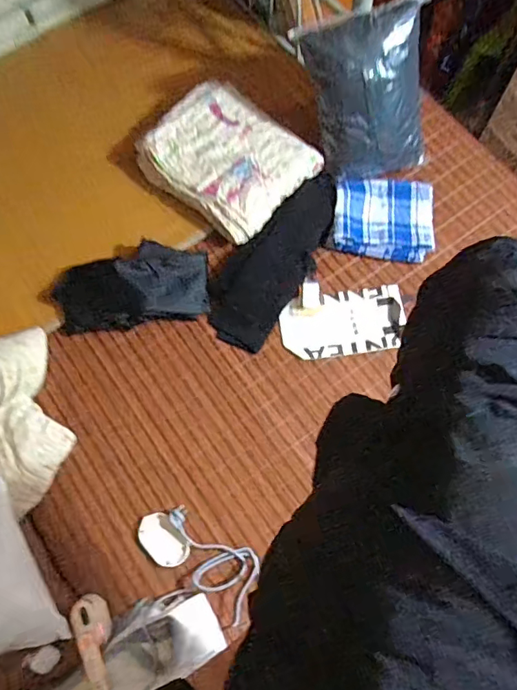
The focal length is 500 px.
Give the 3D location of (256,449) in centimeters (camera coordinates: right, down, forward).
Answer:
(-0.5, 25.1, 118.7)

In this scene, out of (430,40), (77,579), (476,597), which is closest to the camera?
(476,597)

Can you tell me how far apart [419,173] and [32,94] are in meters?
1.167

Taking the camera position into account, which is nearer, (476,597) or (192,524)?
(476,597)

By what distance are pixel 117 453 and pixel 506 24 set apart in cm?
169.6

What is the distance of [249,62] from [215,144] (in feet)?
1.335

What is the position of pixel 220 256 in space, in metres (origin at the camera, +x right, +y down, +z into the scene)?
(-0.101, -0.234, 1.334)

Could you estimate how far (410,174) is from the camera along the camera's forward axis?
1385 mm

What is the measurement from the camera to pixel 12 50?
1541 mm

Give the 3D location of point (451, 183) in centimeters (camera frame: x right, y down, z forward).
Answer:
(53.3, -44.3, 139.3)

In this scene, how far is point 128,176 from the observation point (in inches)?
55.96

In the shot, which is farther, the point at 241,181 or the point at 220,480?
the point at 241,181

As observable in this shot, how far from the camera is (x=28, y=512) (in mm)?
1128

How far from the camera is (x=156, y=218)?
1.377 metres

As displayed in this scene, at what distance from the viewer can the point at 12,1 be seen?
1499 mm

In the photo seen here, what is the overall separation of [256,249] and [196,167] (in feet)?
0.881

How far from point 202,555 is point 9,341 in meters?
0.664

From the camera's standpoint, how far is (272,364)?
4.069ft

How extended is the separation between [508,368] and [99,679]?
1.060 m

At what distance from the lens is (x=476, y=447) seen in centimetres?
24.1

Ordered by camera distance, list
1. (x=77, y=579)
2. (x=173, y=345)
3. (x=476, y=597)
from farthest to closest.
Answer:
(x=173, y=345)
(x=77, y=579)
(x=476, y=597)

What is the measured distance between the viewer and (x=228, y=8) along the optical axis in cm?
157.1
